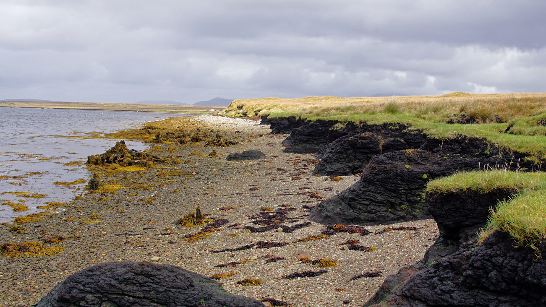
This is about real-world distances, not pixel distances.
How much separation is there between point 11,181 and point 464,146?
21.6 meters

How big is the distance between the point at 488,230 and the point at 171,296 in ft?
13.2

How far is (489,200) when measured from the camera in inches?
242

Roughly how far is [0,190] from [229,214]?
1235cm

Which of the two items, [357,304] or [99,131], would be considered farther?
[99,131]

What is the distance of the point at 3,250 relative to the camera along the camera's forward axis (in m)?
10.6

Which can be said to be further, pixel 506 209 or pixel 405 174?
pixel 405 174

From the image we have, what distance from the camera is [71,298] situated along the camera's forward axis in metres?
4.90

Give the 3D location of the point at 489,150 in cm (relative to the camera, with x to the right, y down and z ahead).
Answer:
(649, -9, 1084)

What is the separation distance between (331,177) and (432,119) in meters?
8.02

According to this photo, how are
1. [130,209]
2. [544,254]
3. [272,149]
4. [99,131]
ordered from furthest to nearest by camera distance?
[99,131]
[272,149]
[130,209]
[544,254]

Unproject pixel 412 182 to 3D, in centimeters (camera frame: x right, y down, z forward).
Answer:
(398, 83, 1051)

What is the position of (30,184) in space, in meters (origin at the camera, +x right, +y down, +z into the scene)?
(-11.91, 1.52, 19.85)

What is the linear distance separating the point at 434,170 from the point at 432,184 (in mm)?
3575

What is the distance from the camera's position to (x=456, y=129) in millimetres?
14195

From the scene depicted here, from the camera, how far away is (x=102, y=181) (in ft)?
64.8

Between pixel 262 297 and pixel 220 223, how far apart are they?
5341 mm

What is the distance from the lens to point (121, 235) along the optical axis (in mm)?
11598

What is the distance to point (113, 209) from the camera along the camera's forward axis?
47.9ft

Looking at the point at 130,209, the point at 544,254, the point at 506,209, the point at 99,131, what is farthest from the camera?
the point at 99,131

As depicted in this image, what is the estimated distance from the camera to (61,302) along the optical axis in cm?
495

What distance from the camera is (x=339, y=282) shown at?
281 inches

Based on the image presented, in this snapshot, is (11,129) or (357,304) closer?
(357,304)
